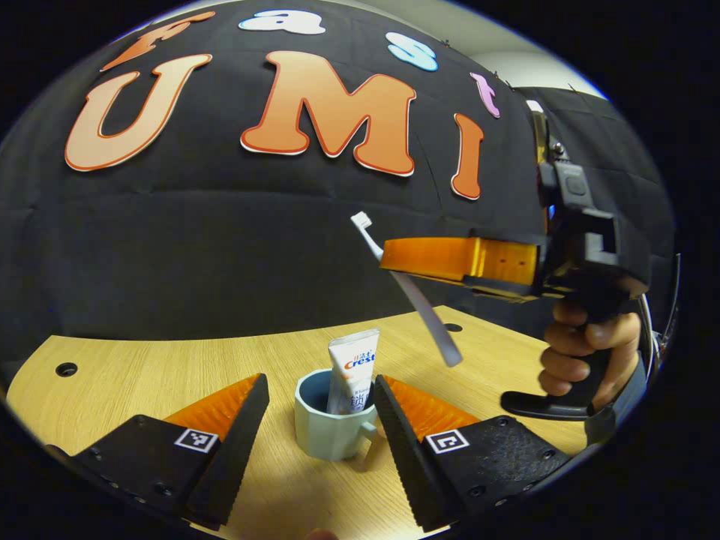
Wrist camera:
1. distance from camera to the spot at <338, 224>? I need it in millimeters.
Approximately 462 millimeters.
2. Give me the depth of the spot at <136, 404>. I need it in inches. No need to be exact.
It's about 7 inches away.
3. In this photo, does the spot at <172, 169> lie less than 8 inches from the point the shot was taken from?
no
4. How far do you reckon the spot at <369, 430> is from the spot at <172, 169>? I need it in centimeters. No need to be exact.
It comes to 48 centimeters.
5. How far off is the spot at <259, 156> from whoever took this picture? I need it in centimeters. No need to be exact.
The camera is 34 centimeters from the spot at <259, 156>.
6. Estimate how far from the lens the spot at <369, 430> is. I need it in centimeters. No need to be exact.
The depth is 17 centimeters.
